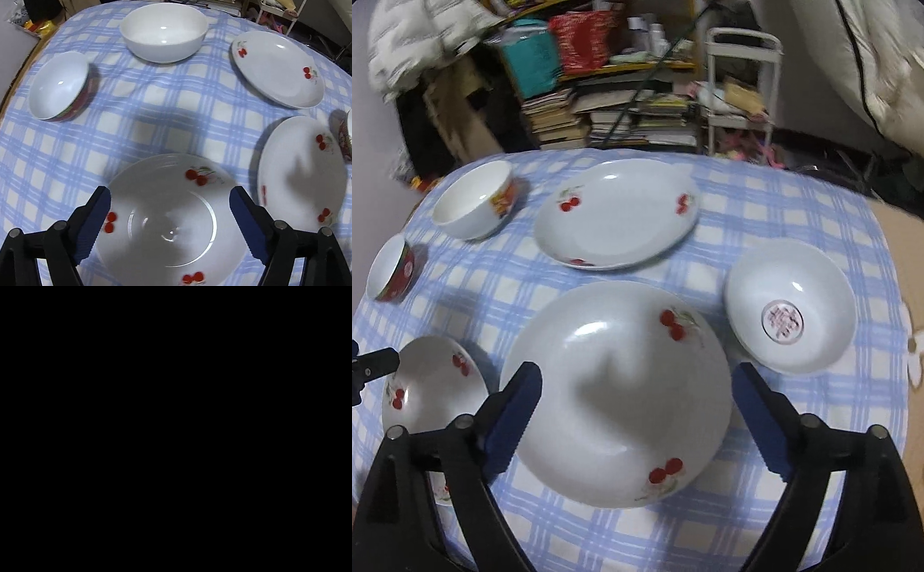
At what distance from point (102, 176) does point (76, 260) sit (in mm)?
173

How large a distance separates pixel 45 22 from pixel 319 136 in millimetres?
1229

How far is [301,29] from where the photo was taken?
0.883 meters

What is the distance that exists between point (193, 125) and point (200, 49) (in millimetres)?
146

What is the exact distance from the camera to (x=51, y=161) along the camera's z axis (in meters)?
0.221

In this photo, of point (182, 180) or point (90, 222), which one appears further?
point (182, 180)

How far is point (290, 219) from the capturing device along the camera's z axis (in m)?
0.205

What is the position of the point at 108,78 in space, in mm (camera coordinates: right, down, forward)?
(-107, -103, 256)

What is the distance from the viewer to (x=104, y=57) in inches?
10.66

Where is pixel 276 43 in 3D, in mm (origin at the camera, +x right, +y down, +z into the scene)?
(213, -207, 288)

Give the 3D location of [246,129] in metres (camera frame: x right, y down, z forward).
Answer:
(0.100, -0.020, 0.238)

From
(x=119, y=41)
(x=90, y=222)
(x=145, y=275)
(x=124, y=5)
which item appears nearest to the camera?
(x=90, y=222)

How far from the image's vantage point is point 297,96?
0.255 m

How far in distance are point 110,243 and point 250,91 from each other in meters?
0.293

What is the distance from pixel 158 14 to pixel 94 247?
1.258 feet

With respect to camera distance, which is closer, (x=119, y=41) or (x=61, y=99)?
(x=61, y=99)

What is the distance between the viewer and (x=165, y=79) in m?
0.257

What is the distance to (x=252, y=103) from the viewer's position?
25.1cm

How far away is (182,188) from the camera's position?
204mm

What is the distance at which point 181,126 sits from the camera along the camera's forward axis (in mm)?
235

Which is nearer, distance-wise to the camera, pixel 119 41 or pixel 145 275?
pixel 145 275

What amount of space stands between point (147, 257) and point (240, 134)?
0.672ft

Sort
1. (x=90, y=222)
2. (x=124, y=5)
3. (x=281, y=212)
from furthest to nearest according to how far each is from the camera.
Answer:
(x=124, y=5) → (x=281, y=212) → (x=90, y=222)
